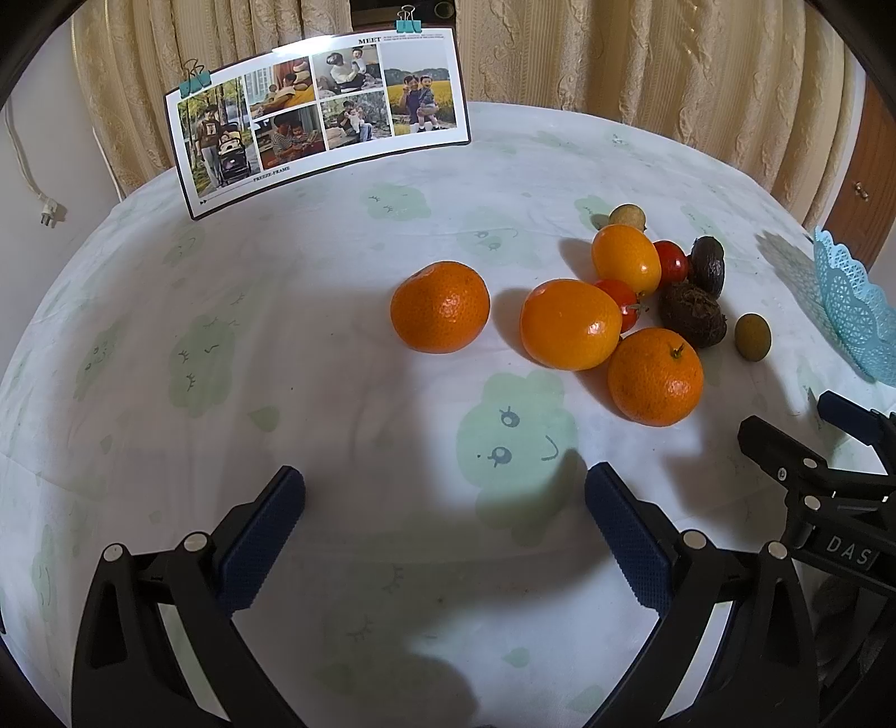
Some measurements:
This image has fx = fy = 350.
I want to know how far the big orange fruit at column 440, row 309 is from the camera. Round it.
0.12 m
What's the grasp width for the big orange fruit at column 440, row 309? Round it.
0.04 m
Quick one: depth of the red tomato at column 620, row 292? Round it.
0.14 m
